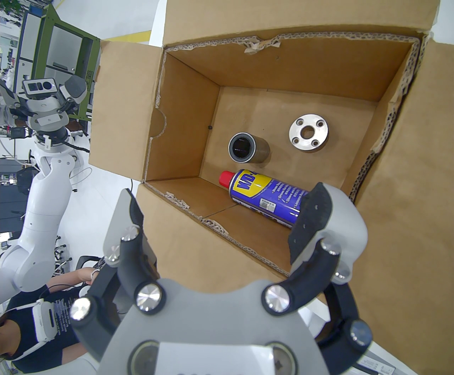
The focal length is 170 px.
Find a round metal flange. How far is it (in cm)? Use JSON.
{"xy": [308, 133], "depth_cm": 28.5}
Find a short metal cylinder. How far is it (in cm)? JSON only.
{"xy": [242, 142], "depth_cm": 30.2}
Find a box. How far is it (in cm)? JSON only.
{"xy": [251, 66], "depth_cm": 24.2}
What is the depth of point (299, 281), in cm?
6.1
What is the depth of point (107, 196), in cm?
213.6
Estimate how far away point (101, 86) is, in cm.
28.6
